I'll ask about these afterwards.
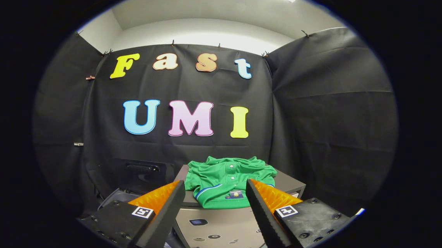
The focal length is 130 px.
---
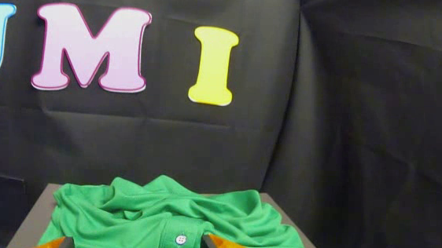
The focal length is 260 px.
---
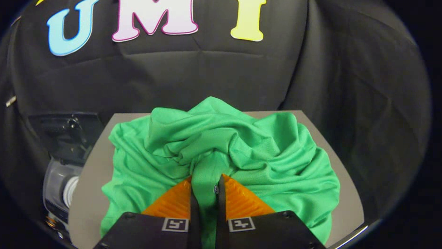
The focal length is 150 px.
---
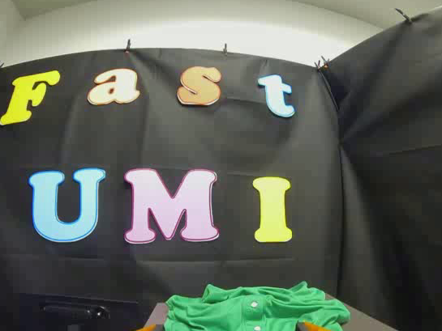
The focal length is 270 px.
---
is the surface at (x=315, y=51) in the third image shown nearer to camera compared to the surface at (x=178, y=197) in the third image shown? no
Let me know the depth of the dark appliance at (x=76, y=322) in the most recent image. roughly 0.449 metres
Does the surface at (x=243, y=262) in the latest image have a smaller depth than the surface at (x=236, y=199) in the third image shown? no
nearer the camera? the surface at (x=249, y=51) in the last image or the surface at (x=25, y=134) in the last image the surface at (x=25, y=134) in the last image
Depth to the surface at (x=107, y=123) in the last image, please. roughly 1.062 metres
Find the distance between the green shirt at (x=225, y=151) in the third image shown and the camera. roughly 0.161 metres
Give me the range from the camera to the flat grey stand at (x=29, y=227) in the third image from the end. roughly 0.216 metres
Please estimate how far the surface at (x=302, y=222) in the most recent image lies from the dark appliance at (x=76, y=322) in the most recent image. roughly 0.941 metres
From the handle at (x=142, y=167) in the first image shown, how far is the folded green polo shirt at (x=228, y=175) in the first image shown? roughly 0.427 metres
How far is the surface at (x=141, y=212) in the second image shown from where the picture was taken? roughly 0.249 metres
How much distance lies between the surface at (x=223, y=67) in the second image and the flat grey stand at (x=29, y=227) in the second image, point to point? roughly 0.800 metres
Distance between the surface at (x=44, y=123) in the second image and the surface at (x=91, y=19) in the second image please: roughly 0.403 metres
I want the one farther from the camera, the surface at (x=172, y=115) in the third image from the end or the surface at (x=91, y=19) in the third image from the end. the surface at (x=172, y=115) in the third image from the end
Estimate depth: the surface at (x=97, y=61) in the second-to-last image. roughly 0.447 metres
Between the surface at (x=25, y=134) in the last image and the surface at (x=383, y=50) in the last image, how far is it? roughly 1.641 metres
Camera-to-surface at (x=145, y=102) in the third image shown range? roughly 0.645 metres
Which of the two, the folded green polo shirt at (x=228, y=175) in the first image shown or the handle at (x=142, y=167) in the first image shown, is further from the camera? the handle
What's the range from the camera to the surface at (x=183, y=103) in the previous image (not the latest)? roughly 0.710 metres
